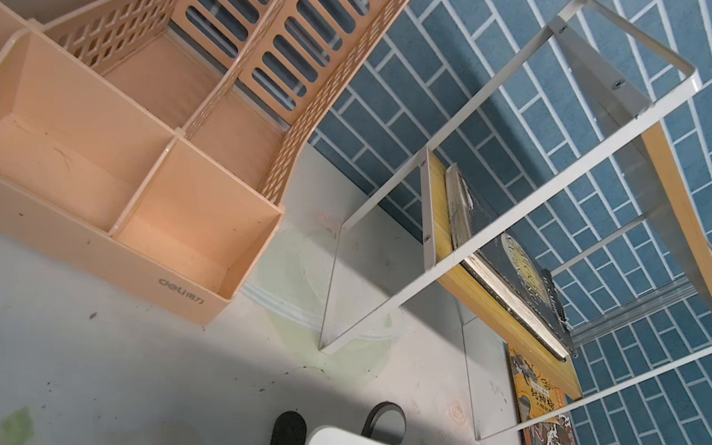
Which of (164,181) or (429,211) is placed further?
(429,211)

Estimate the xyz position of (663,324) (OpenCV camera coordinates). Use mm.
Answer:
(686, 210, 706)

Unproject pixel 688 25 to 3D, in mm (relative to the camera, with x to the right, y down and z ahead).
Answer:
(437, -242, 459)

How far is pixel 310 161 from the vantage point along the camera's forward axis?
55.1cm

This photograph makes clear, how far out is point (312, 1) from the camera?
0.441 m

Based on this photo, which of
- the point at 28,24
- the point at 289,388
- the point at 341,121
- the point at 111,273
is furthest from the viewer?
the point at 341,121

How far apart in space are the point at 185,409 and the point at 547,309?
0.353 m

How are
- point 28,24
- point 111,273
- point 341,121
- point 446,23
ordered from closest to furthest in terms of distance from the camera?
point 28,24 → point 111,273 → point 446,23 → point 341,121

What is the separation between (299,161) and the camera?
0.535 metres

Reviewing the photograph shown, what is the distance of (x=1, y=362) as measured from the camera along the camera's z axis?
23.1 centimetres

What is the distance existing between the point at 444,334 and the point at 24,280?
46.1 cm

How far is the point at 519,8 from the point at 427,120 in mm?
172

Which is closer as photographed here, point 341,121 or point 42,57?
point 42,57

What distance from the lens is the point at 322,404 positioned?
340 millimetres

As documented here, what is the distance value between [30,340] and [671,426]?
929 millimetres

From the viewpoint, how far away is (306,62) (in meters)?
0.493

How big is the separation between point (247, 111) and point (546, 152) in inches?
17.40

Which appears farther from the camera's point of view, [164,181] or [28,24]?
[164,181]

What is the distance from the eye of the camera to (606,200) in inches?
24.23

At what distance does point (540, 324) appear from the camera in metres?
0.358

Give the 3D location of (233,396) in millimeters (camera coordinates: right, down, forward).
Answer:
(-93, 128, 295)

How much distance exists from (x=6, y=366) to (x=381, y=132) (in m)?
0.468

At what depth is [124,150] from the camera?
0.281m
